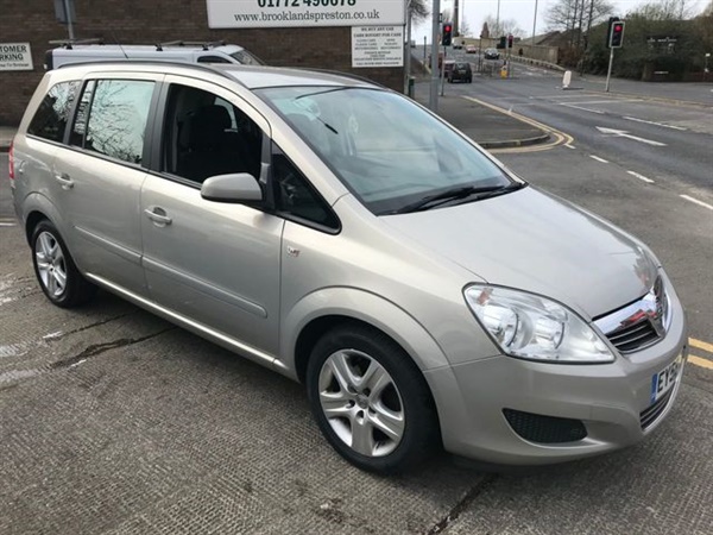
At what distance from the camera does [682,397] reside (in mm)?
3432

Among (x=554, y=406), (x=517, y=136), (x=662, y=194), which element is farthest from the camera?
(x=517, y=136)

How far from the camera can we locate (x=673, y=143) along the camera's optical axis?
14.5m

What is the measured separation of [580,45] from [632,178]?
64.7 meters

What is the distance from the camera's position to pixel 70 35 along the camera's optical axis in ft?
40.8

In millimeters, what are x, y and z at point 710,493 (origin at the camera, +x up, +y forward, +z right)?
(-947, 2633, 1479)

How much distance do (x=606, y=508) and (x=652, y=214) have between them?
600 cm

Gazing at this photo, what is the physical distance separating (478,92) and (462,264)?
36766 mm

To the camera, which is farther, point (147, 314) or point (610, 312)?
point (147, 314)

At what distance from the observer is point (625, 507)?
8.39ft

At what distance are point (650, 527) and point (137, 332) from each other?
10.5 feet

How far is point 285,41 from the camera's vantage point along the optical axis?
15117 mm

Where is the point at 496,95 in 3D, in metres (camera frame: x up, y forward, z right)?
(9.21, 33.75, 7.49)

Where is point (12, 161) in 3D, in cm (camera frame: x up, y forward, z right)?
(80, 475, -260)

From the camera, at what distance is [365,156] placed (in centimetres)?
315

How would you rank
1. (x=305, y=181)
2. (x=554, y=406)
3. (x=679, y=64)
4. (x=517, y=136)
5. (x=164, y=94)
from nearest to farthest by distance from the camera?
(x=554, y=406)
(x=305, y=181)
(x=164, y=94)
(x=517, y=136)
(x=679, y=64)

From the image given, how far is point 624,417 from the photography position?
93.4 inches

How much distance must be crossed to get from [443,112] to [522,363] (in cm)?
1969

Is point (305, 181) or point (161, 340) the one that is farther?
point (161, 340)

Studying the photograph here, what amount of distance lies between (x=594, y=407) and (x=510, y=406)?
0.31m

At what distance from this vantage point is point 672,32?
5416cm

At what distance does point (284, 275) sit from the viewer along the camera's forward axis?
285 cm

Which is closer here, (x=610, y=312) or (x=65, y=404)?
(x=610, y=312)
